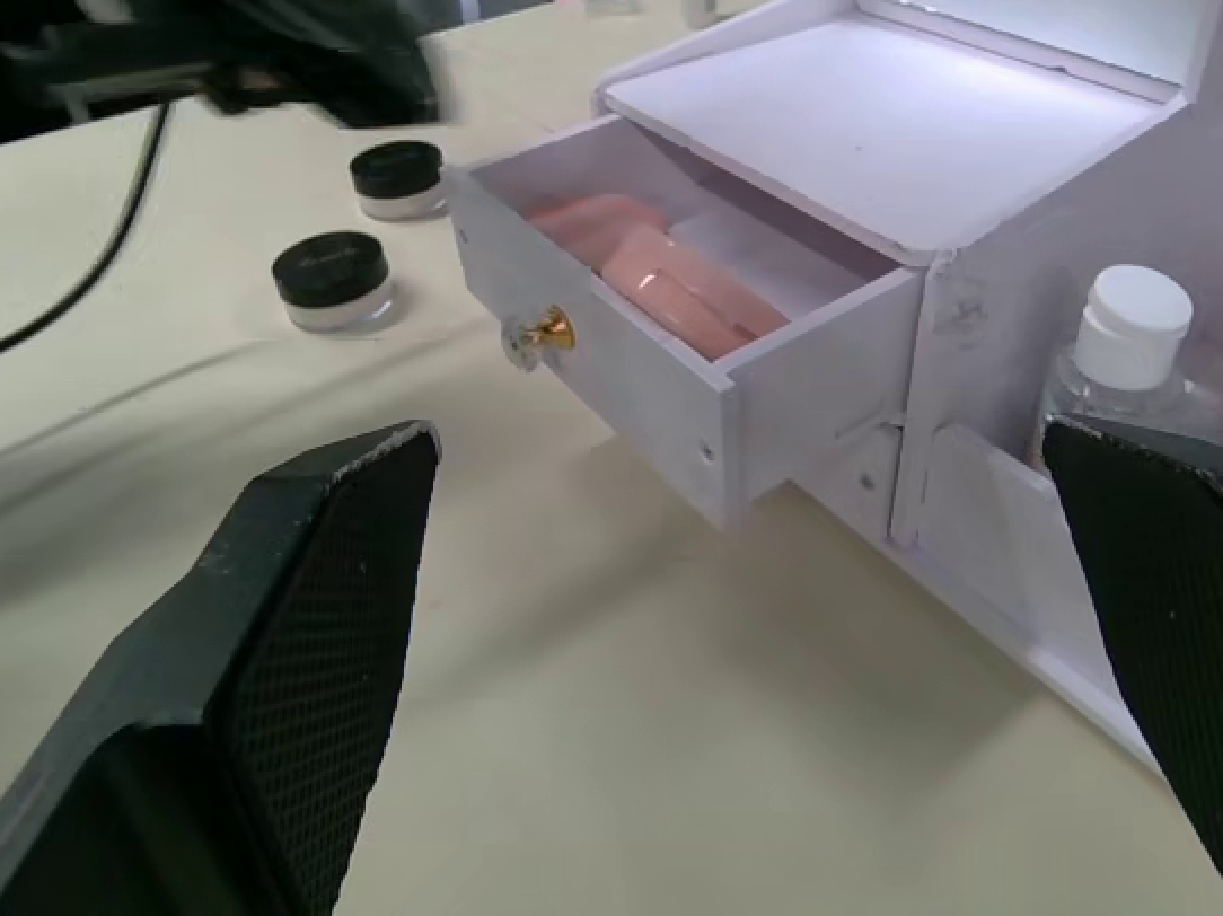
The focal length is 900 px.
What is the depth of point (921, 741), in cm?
25.6
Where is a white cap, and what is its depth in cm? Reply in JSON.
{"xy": [1138, 319], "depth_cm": 21.2}
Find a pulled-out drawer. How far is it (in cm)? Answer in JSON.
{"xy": [732, 425], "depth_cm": 20.6}
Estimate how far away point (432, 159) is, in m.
0.516
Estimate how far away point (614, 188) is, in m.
0.323
